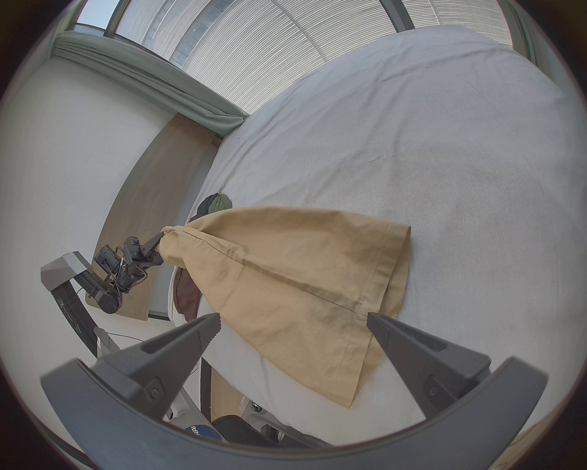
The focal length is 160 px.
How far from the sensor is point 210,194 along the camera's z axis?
0.75 m

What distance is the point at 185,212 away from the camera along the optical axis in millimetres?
955

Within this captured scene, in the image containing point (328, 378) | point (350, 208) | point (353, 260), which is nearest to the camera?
point (328, 378)

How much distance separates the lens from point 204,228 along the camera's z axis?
286mm

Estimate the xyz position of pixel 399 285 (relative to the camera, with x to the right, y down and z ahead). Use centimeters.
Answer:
(12.1, 5.6, 15.5)

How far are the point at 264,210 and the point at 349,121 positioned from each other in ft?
0.96

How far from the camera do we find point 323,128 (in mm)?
364

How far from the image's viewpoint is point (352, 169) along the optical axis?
26.1 centimetres

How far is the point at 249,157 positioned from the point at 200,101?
2.837 feet

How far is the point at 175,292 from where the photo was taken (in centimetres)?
52.9

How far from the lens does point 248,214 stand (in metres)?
0.27

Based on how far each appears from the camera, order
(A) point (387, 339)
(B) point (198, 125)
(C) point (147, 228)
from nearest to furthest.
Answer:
1. (A) point (387, 339)
2. (C) point (147, 228)
3. (B) point (198, 125)

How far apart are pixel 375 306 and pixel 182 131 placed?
60.03 inches

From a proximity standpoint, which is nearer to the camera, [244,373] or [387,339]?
[387,339]

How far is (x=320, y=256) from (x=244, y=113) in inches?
53.04

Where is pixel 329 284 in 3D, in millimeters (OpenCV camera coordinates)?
(42, 56, 176)

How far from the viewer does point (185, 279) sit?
50.6 centimetres

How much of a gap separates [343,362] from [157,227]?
110.7 centimetres

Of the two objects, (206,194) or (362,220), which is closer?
(362,220)

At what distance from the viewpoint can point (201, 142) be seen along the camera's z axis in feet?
3.52

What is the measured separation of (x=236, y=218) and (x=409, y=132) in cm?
34.7

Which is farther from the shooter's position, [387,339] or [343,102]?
[343,102]

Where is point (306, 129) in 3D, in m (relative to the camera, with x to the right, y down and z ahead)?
(0.039, -0.311, 0.414)
